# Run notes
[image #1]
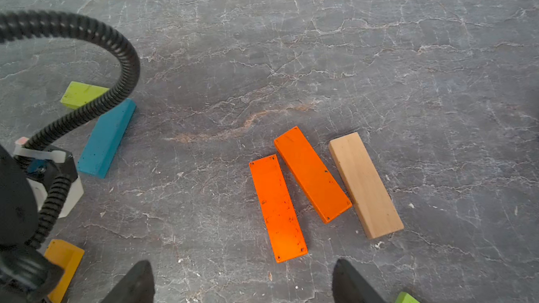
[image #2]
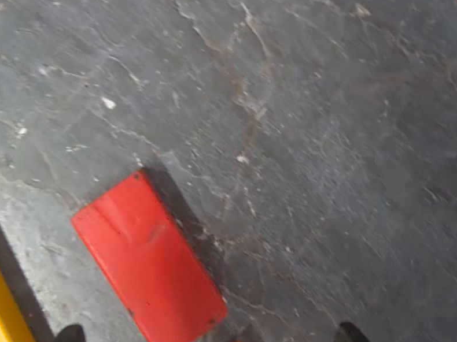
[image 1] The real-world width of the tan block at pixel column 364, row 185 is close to 32 mm.
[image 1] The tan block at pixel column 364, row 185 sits 252 mm from the camera.
